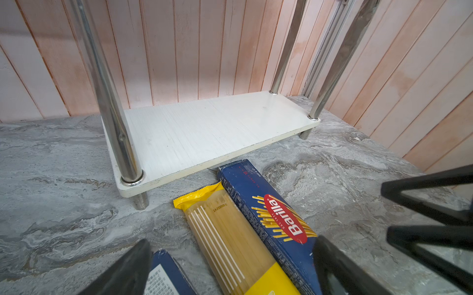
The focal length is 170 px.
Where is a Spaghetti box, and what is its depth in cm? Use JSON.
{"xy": [288, 237], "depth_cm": 23.8}
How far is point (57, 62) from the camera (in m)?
0.37
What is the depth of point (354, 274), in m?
0.07
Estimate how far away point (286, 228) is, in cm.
24.5
